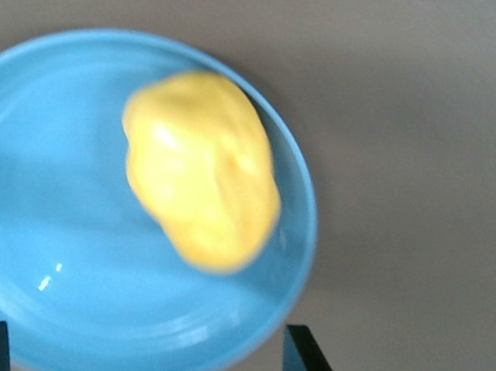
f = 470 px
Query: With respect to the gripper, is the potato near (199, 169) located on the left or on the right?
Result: right
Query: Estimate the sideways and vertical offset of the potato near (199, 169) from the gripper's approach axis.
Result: right: 0.7 in / up: 2.2 in
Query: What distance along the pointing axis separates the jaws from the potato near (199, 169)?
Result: 1.0 in
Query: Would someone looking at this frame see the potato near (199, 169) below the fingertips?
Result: no
